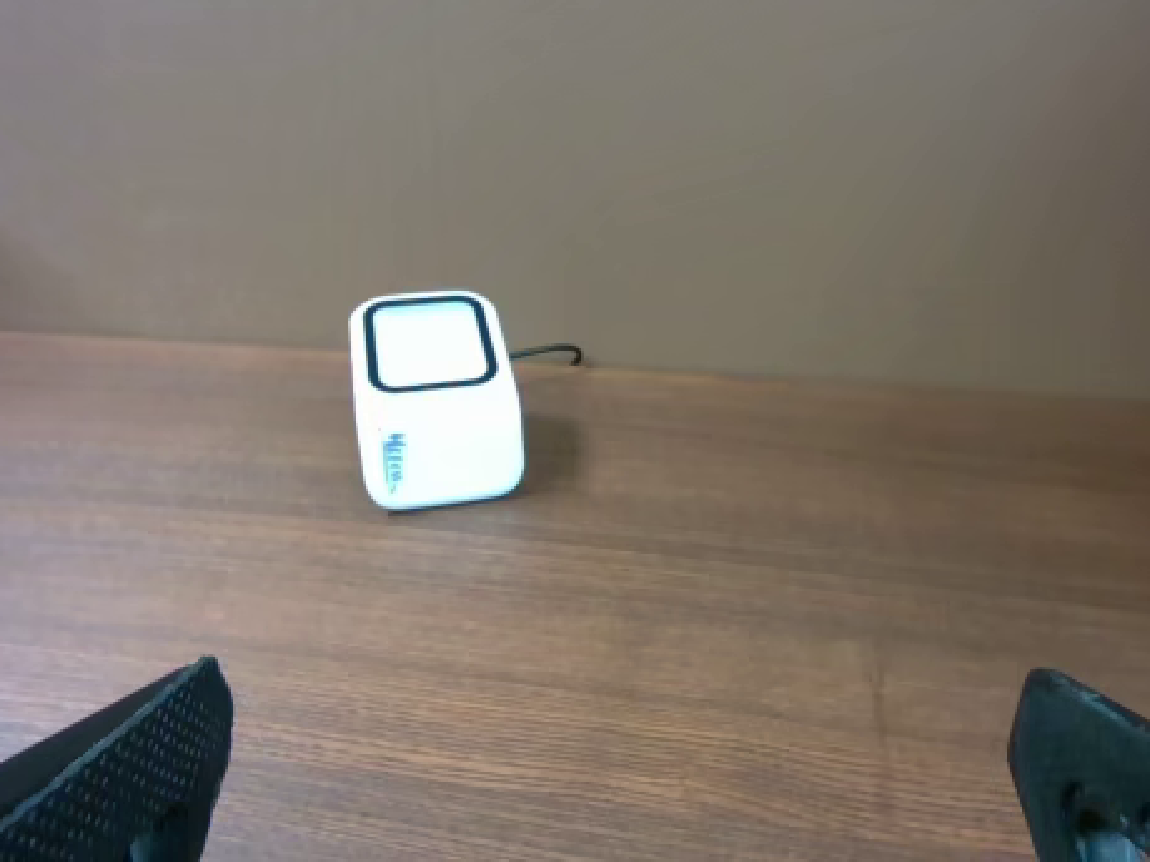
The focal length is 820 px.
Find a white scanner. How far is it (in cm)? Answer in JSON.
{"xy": [432, 364], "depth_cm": 46.9}
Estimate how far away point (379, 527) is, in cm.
44.4
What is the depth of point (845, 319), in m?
0.591
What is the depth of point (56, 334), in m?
0.685
